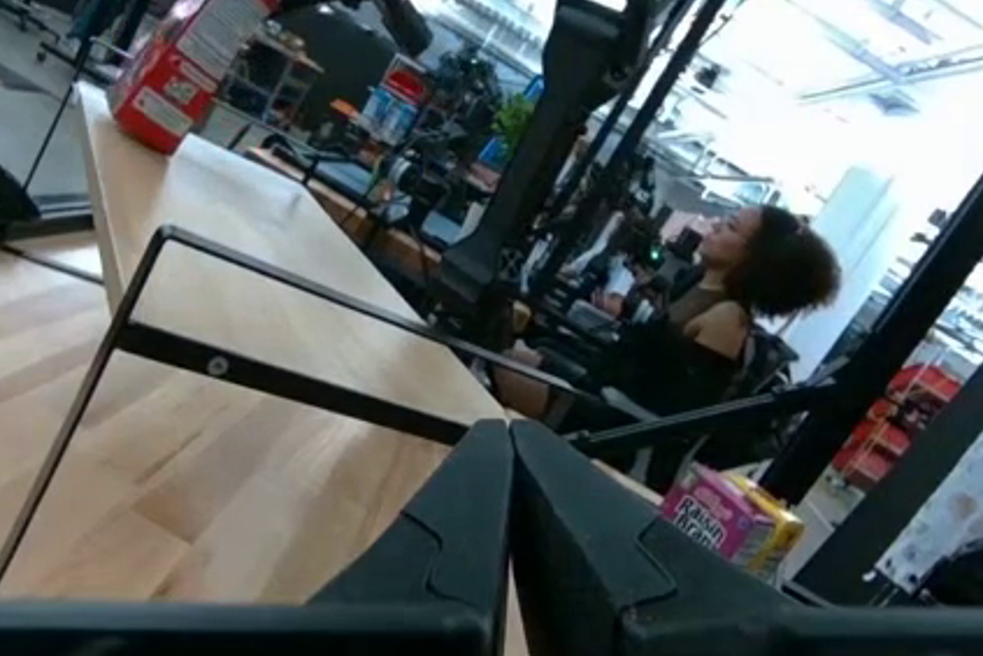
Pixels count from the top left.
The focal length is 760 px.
**Right or left: which way to slide the gripper toward the red box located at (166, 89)?**
left

**The red box — how far ahead of the fingertips along the approach axis? Use inches. Digits only.**
15.7

